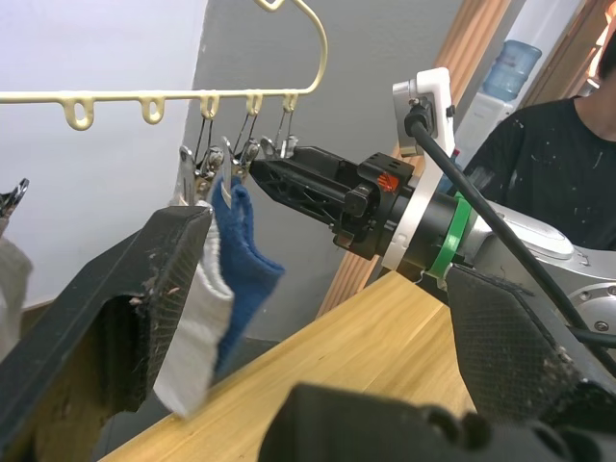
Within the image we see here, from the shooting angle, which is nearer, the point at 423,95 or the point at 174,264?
the point at 174,264

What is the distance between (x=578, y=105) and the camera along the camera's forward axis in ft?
2.838

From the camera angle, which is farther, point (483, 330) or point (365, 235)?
point (365, 235)

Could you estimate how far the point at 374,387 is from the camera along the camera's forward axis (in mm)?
410

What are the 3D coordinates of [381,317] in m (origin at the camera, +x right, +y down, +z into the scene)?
(0.101, 0.115, 0.513)

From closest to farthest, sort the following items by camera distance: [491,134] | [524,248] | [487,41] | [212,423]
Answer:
[524,248] → [212,423] → [487,41] → [491,134]

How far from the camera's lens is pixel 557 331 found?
69 mm

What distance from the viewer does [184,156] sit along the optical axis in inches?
8.47

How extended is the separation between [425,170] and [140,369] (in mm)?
188

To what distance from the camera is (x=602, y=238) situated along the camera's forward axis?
2.850 feet

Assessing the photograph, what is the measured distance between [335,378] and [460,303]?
337 millimetres

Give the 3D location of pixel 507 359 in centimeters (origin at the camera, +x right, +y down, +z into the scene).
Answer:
(4.0, 2.6, 7.5)

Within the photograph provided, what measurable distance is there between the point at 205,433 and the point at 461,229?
27.4cm

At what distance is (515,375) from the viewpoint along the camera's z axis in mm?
73

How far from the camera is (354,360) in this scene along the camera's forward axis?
0.436 metres

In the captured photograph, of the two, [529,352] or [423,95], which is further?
[423,95]

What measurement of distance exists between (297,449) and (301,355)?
0.401 meters

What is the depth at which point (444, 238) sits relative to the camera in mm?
220

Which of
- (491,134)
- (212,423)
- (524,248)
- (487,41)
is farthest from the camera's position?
(491,134)

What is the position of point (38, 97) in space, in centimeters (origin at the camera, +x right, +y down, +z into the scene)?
(-9.1, -4.6, 12.9)

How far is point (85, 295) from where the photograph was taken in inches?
2.45
